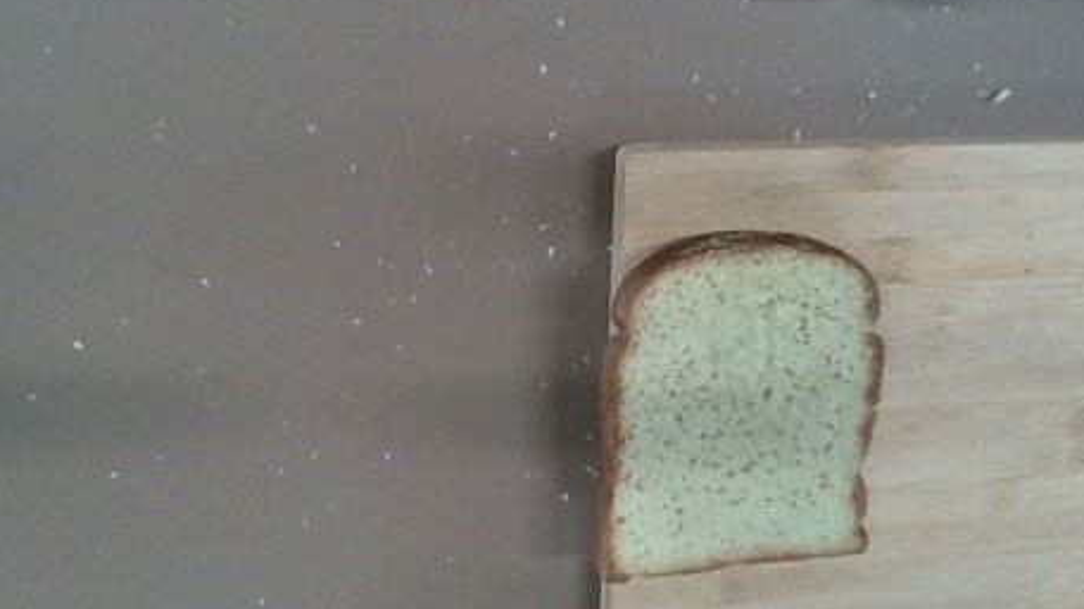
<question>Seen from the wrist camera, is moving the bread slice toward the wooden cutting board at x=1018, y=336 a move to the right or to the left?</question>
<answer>right</answer>
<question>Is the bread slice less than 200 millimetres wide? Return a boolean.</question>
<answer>true</answer>
